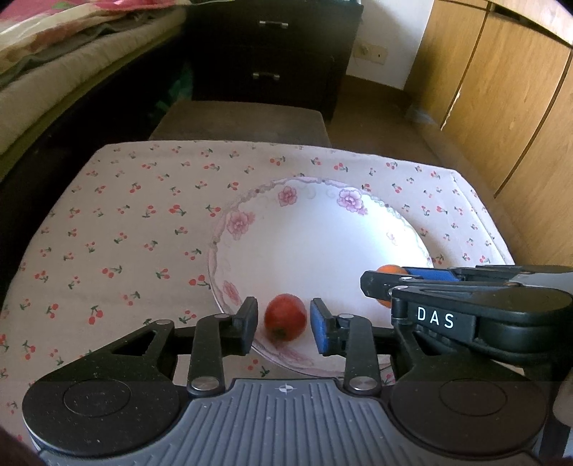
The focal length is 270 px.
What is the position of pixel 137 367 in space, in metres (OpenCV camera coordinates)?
(-0.042, 0.035, 0.061)

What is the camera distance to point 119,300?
18.3 cm

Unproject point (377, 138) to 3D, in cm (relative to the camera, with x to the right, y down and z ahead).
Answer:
(37.7, -42.5, 99.2)

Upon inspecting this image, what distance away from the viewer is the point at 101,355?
62mm

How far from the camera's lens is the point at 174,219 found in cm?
24.6

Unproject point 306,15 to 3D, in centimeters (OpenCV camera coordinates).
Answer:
(6.8, -73.7, 63.8)

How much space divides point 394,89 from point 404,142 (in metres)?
0.42

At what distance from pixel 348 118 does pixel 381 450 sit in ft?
3.90

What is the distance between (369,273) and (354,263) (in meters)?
0.05

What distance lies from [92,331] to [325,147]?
14.63 inches

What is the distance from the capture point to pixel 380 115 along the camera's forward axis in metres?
1.15

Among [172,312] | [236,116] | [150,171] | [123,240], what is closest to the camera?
[172,312]

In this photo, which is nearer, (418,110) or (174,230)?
(174,230)

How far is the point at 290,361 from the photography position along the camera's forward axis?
0.15 metres

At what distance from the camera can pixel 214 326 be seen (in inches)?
3.77

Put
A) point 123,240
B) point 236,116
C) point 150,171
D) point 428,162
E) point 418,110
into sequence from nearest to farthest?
point 123,240
point 150,171
point 236,116
point 428,162
point 418,110

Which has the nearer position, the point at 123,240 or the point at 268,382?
the point at 268,382

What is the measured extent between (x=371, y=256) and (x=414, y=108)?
1.25m

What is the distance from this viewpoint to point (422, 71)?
0.99m

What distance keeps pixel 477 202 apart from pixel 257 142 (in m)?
0.35

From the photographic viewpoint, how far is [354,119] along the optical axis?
105.0 centimetres

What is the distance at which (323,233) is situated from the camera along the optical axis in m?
0.25
